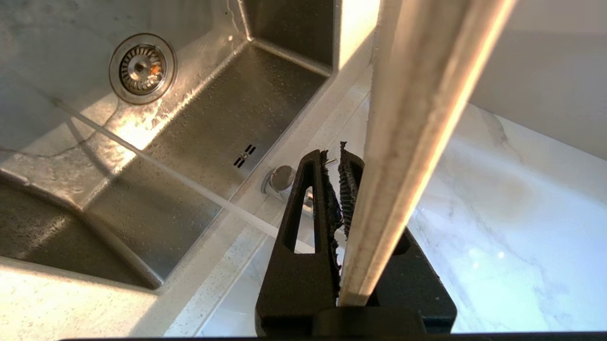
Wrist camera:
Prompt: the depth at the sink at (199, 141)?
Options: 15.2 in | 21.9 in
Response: 21.9 in

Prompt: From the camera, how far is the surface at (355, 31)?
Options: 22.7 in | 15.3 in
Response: 22.7 in

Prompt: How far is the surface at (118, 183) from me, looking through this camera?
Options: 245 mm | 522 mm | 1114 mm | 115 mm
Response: 522 mm

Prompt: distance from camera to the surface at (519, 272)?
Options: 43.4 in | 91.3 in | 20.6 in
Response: 20.6 in

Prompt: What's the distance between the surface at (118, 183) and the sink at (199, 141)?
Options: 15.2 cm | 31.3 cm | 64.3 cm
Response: 15.2 cm

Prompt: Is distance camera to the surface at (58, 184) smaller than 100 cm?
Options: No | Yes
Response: Yes

